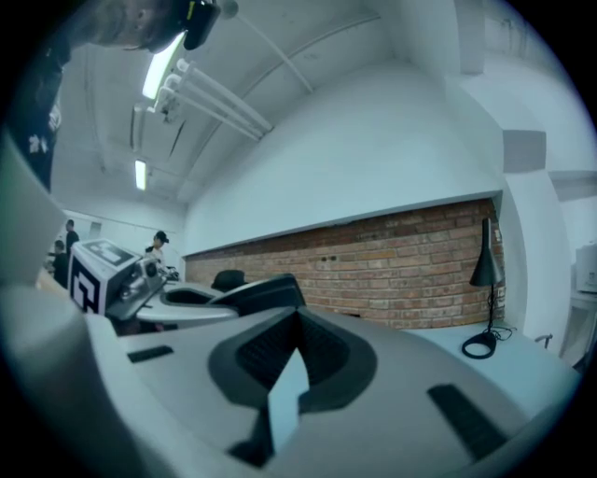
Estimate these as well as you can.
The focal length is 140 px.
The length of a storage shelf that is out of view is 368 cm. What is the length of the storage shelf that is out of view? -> The storage shelf is 368 cm long.
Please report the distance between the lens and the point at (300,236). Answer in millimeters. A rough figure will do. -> It's 1097 millimetres away.
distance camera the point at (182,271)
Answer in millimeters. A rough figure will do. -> Roughly 3178 millimetres.
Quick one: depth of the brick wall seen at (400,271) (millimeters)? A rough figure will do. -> That's 665 millimetres.
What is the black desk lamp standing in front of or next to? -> The black desk lamp is standing next to the brick part of the wall, on a pale surface.
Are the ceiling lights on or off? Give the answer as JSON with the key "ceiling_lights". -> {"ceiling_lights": "on"}
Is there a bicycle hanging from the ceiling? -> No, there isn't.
